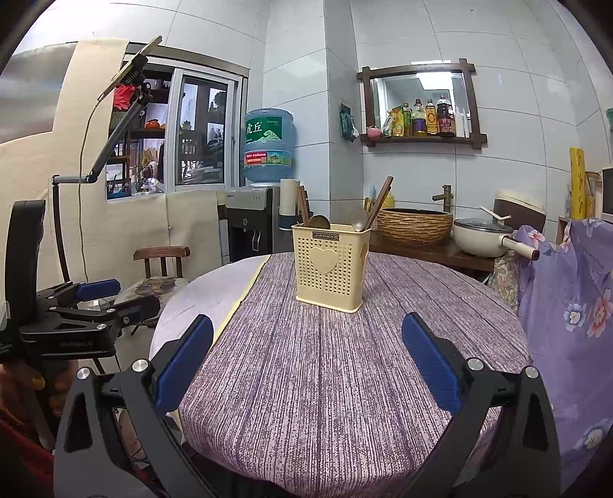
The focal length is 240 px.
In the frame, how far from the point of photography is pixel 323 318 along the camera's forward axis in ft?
1.350

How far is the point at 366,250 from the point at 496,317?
316 millimetres

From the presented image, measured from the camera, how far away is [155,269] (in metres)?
0.897

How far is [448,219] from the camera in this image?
0.898m

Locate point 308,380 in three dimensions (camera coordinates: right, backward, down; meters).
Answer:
(0.003, -0.259, 0.163)

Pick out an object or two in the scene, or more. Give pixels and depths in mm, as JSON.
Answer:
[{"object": "pan", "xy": [487, 236], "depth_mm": 684}, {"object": "round table", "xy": [345, 383], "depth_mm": 252}, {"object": "metal spoon", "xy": [358, 220], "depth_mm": 423}, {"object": "wooden spoon", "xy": [318, 221], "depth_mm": 477}, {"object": "cat cushion", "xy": [161, 279], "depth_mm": 839}, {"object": "cream perforated utensil holder", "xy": [329, 264], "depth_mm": 428}]

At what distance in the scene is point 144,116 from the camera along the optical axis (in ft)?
3.031

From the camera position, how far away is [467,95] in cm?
87.7

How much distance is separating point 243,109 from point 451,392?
4.986ft

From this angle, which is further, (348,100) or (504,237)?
(348,100)

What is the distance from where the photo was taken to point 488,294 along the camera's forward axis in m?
0.451

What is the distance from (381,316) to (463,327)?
0.159 meters

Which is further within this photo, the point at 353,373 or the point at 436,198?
the point at 436,198

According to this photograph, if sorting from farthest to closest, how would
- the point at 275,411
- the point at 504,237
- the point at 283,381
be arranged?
the point at 504,237 → the point at 283,381 → the point at 275,411

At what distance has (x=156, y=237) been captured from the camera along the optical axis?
3.082 feet

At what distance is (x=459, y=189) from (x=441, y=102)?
1.644 feet

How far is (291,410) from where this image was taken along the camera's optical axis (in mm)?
210

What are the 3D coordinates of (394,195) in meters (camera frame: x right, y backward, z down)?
(0.533, -1.331, -0.316)
